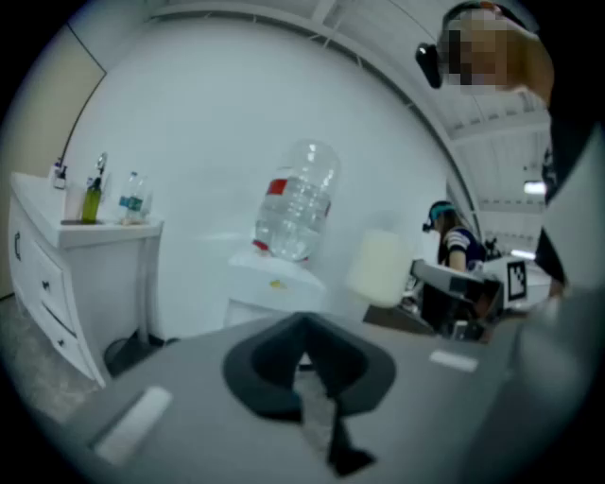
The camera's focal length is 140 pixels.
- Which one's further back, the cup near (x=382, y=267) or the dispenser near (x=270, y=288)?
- The dispenser, I'd say.
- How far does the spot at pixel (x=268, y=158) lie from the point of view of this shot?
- Close to 67.4 centimetres.
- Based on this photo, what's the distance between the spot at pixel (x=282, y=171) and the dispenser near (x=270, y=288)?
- About 38.7 centimetres apart.
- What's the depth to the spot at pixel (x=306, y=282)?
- Depth: 43.4 centimetres.
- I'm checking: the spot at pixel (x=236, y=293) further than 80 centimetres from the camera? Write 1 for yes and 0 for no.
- 0
